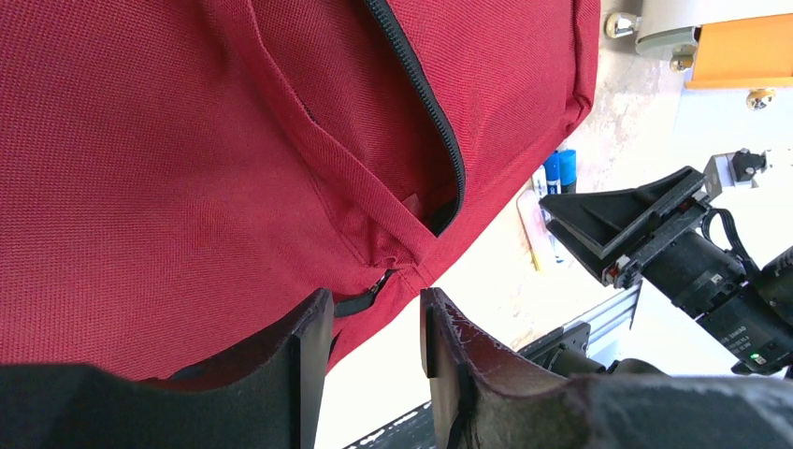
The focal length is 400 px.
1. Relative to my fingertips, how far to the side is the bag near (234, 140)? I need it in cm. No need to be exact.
Approximately 7 centimetres left.
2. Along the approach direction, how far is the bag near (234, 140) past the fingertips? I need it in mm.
66 millimetres along the approach axis.
